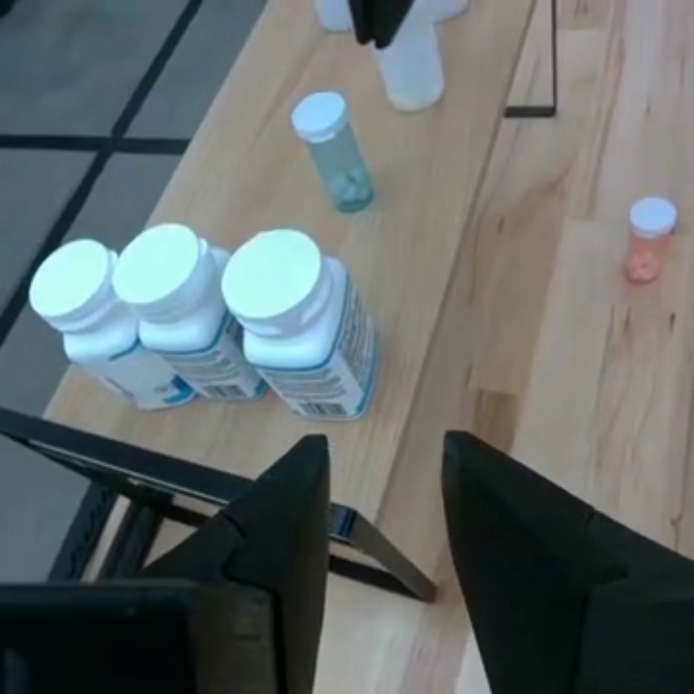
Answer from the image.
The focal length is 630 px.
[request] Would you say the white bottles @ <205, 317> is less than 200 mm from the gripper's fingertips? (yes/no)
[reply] yes
